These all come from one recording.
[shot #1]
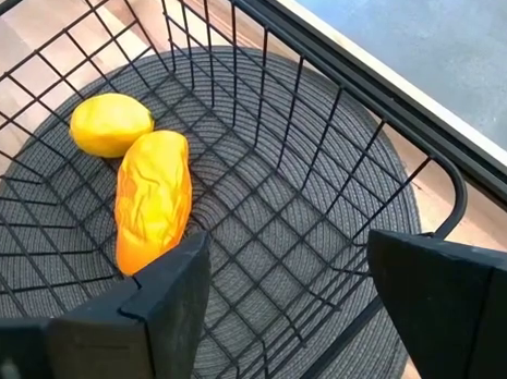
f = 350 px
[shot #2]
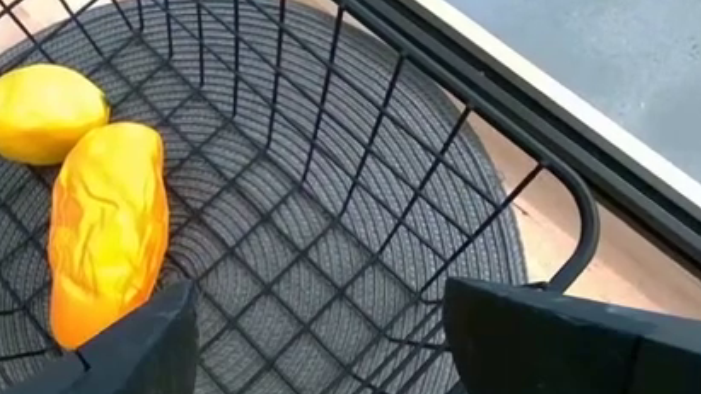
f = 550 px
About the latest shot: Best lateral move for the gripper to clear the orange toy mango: right.
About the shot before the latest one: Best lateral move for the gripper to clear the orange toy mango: right.
